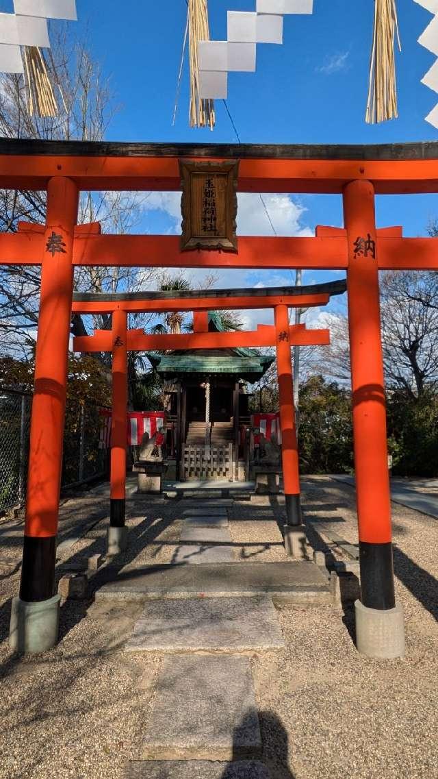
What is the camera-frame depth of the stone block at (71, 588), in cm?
410.9
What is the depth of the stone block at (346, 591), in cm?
417.6
